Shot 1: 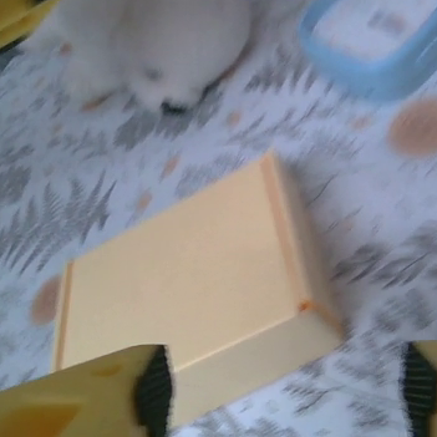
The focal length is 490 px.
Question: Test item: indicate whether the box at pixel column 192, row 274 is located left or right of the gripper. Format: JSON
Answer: {"estimate": "left"}

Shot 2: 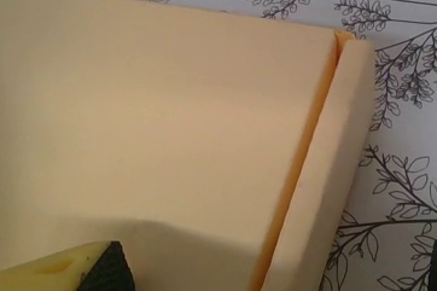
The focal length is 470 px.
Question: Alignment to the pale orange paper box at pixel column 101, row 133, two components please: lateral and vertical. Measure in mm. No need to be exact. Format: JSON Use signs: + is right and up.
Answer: {"right_mm": -42, "up_mm": 14}

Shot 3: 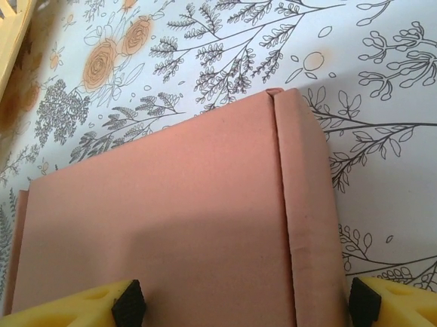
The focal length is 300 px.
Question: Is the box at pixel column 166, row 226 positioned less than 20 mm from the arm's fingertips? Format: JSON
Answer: {"estimate": false}

